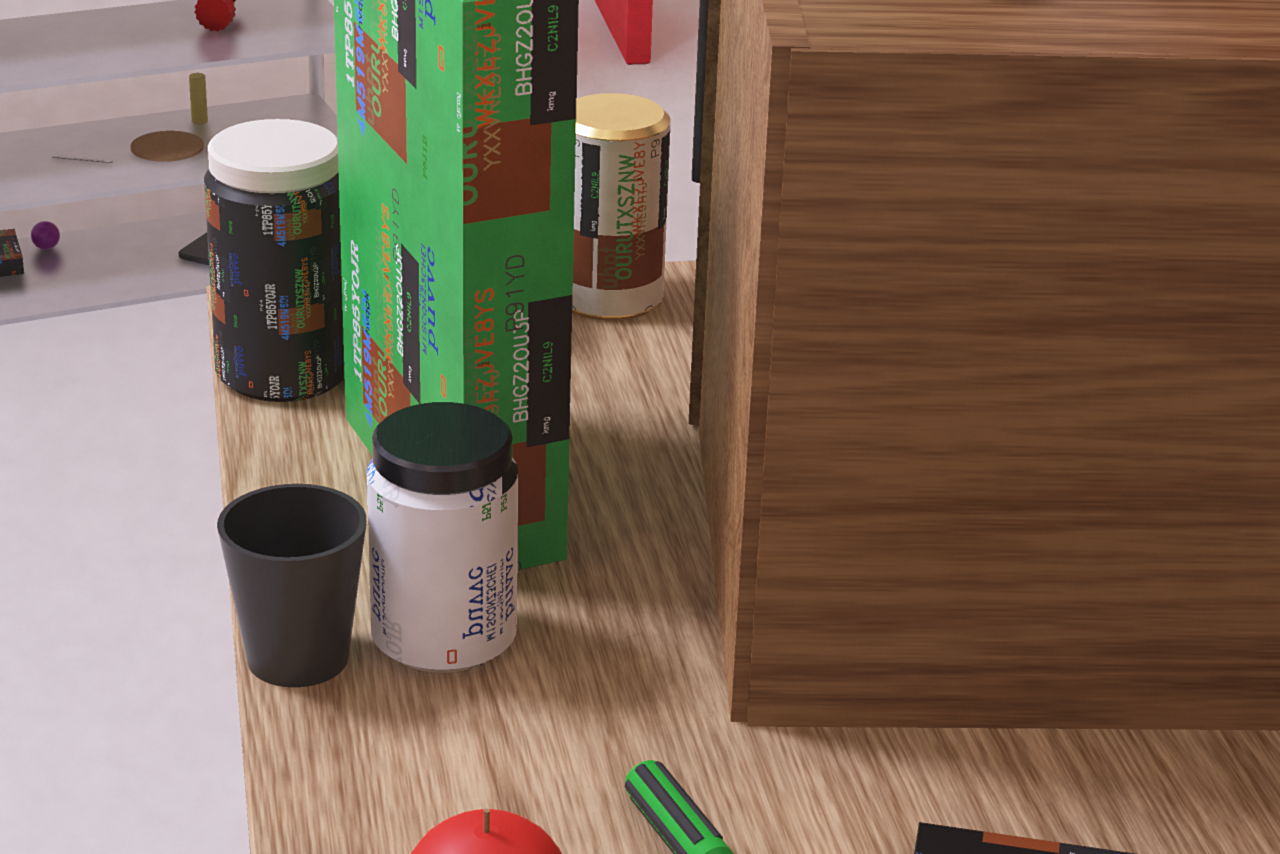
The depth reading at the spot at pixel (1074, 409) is 105 centimetres.
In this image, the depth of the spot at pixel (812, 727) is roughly 112 centimetres.
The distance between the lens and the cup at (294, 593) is 110 centimetres.
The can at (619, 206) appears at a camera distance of 143 centimetres.
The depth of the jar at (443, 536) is 111 centimetres.
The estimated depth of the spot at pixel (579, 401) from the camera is 138 centimetres.
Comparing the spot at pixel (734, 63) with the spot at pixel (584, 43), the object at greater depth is the spot at pixel (584, 43).
